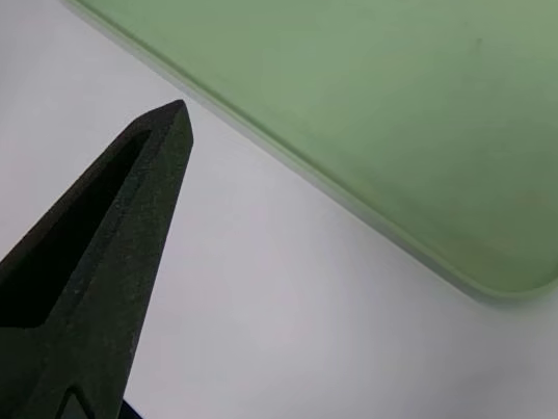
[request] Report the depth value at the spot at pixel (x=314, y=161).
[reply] approximately 0.360 m
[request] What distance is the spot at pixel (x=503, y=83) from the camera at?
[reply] approximately 0.340 m
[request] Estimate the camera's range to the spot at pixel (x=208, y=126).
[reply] approximately 0.390 m
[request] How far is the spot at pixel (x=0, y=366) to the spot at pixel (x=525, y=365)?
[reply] approximately 0.269 m
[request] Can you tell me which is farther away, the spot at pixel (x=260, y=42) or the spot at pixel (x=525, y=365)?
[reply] the spot at pixel (x=260, y=42)
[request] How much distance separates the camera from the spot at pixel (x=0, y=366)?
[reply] approximately 0.074 m
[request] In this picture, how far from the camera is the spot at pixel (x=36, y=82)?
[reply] approximately 0.437 m
